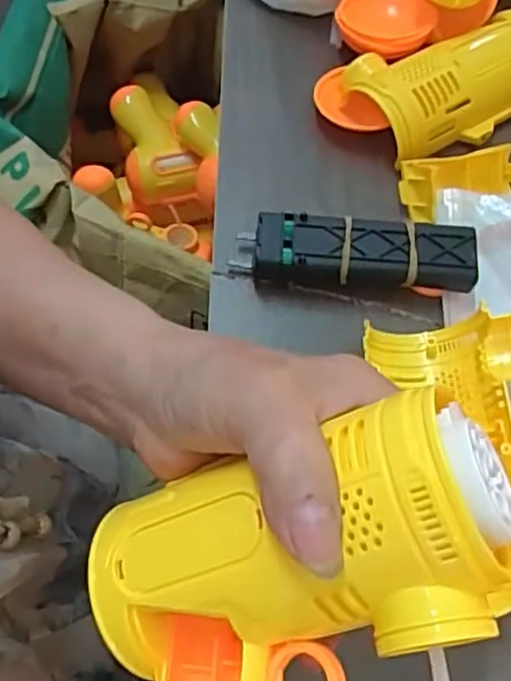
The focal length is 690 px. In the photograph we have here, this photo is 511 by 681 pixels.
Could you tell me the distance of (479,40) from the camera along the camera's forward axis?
40.2cm

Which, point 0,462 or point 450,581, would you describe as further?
point 0,462

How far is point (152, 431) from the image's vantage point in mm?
236

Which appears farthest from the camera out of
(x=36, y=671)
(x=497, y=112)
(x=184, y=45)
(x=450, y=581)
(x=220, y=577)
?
(x=184, y=45)

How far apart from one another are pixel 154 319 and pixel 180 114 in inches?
18.71

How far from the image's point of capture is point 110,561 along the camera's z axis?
22.2cm

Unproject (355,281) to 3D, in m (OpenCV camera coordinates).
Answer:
(0.050, -0.030, 0.348)

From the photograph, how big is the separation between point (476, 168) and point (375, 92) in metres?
0.068

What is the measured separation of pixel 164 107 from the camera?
71.6 centimetres

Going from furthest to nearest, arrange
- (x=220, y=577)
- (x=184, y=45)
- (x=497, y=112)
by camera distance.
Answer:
(x=184, y=45)
(x=497, y=112)
(x=220, y=577)

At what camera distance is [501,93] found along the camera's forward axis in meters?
0.395

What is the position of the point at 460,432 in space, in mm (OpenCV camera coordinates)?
(57, 25, 195)

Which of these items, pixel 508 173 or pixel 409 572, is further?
pixel 508 173

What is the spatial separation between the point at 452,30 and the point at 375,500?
0.327 meters

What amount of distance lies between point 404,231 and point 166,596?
0.214 metres

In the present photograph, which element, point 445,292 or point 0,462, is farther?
point 445,292

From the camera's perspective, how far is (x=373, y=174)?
0.390 m

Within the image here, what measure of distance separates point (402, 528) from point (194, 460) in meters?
0.082

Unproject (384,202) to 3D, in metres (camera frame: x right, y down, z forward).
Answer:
(0.072, -0.077, 0.382)

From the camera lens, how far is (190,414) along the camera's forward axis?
0.698 feet

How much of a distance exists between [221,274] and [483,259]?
5.45 inches

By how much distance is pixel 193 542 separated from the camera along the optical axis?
0.210 metres

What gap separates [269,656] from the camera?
0.209 meters
